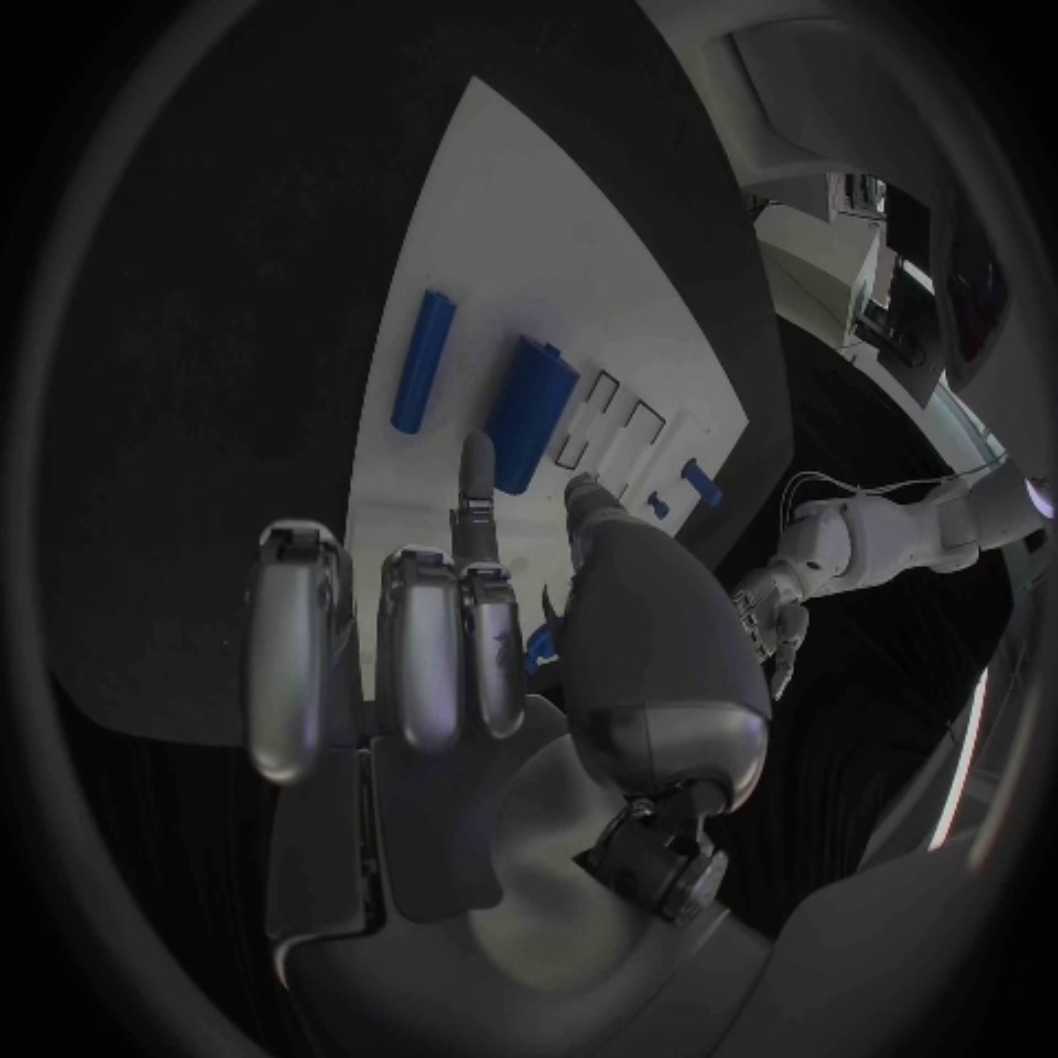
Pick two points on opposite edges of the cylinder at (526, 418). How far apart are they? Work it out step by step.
True size ≈ 3.0 cm
Opposite edges: (494, 405), (553, 429)
Size in the image = √((553 - 494)² + (429 - 405)²) = 64 px
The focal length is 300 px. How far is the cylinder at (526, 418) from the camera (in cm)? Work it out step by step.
Distance = focal length · true size / size in the image = 300 · 3.0 / 64 = 14.1 cm
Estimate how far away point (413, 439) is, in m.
0.145
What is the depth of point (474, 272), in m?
0.112
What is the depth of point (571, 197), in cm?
10.6
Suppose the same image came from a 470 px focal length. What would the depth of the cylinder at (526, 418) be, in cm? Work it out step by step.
Distance = focal length · true size / size in the image = 470 · 3.0 / 64 = 22.0 cm
